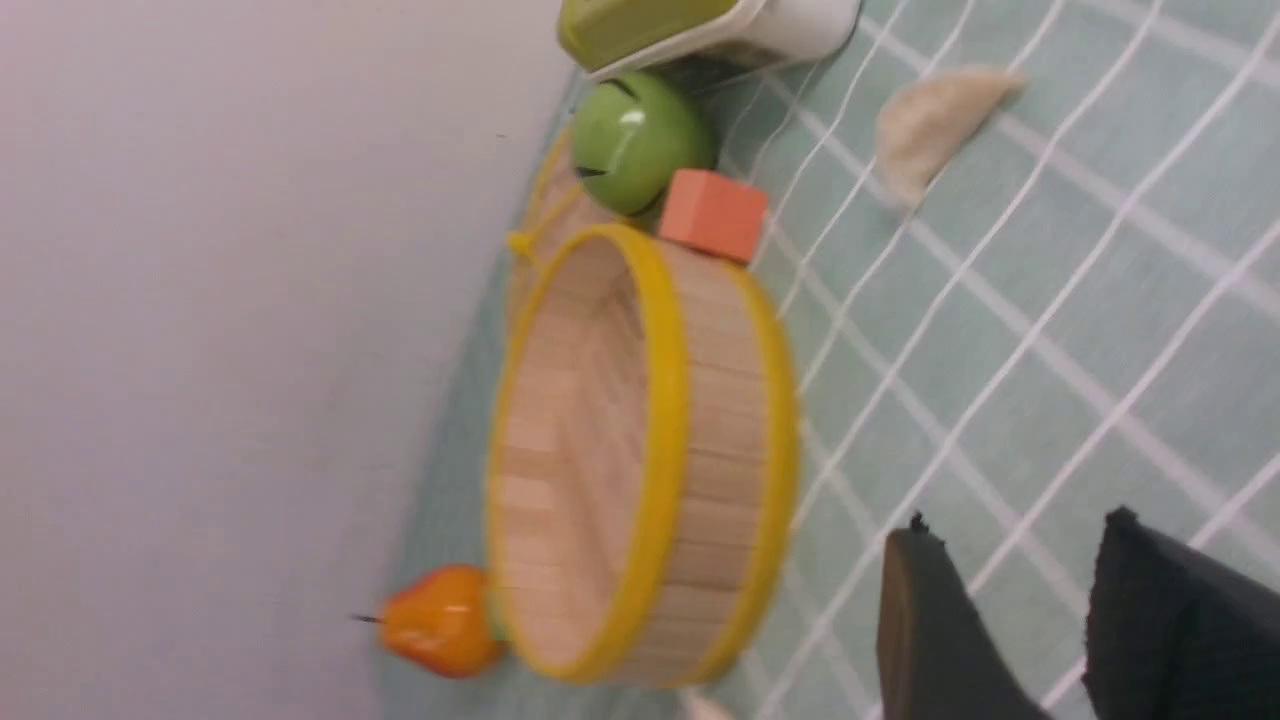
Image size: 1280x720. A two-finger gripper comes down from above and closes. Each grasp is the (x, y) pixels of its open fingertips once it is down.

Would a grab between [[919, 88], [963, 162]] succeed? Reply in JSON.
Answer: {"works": true}

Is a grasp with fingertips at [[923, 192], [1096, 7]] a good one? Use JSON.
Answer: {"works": false, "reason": "slips"}

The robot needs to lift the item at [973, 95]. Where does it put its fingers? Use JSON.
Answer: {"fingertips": [[904, 80], [983, 172]]}

